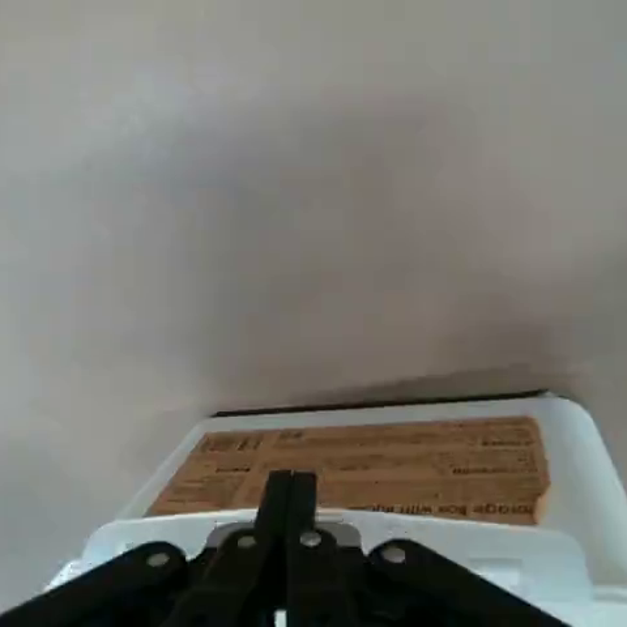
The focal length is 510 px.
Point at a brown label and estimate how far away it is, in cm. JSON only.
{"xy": [480, 469], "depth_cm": 18.5}
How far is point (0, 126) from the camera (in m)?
0.229
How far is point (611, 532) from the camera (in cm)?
14.9
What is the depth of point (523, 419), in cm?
20.8
